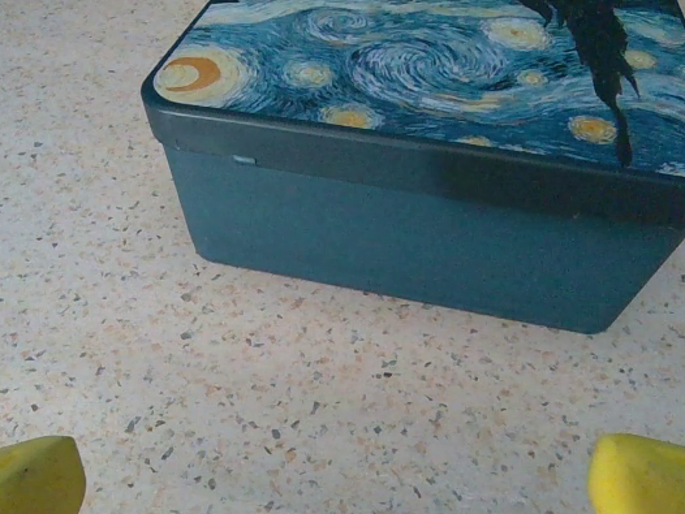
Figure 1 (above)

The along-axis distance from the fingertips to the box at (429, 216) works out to 3.2 inches.
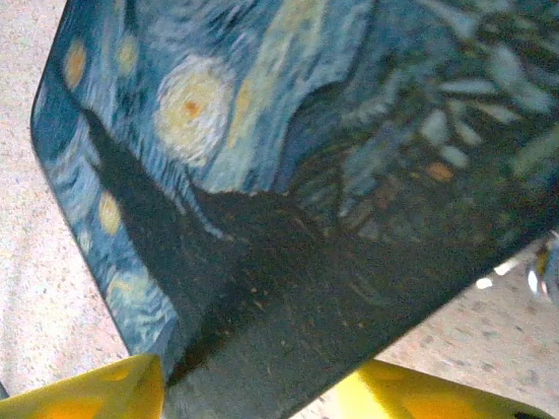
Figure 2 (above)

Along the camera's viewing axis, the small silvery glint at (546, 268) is 4.1 inches out.
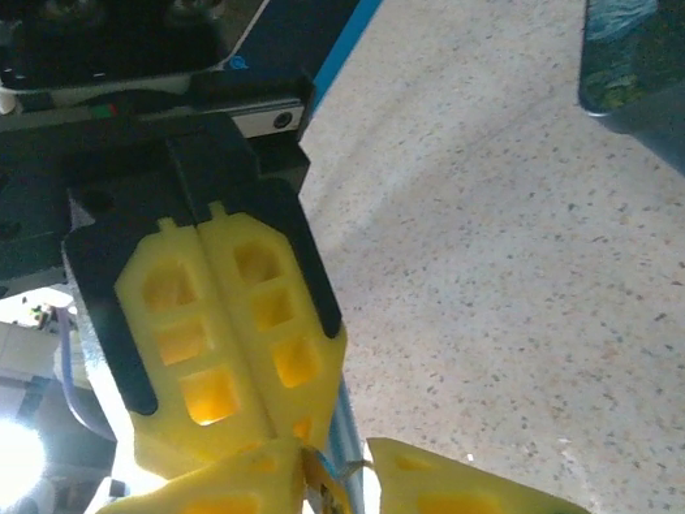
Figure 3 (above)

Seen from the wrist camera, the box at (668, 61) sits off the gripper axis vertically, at 2.5 inches up.
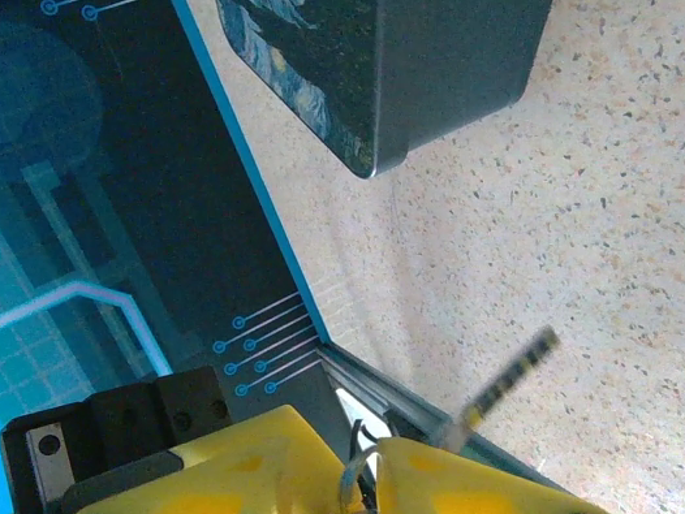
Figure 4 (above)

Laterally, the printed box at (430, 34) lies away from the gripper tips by 1.1 inches right.
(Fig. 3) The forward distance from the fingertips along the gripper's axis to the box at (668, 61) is 3.6 inches.
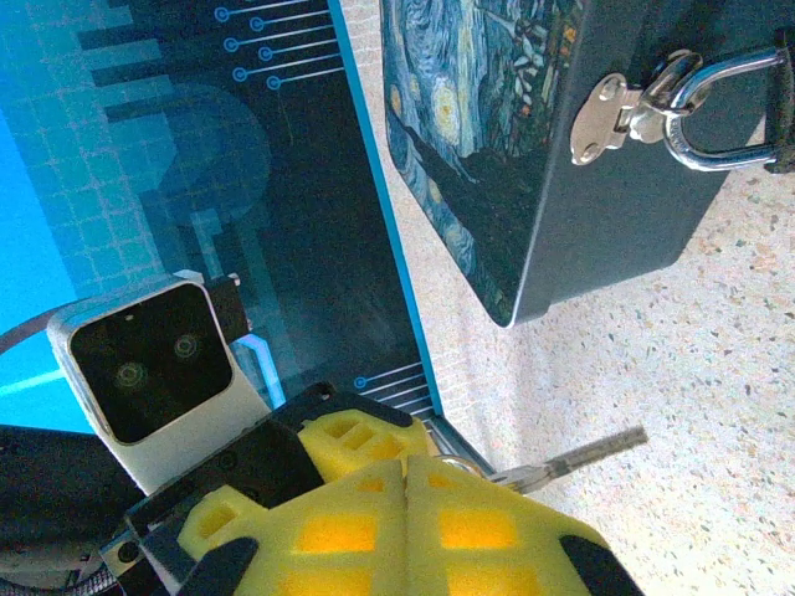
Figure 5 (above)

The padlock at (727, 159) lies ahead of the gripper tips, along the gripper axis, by 2.1 inches.
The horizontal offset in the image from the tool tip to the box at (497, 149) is 1.1 inches right.
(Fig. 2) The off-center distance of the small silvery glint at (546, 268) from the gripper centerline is 3.1 inches right.
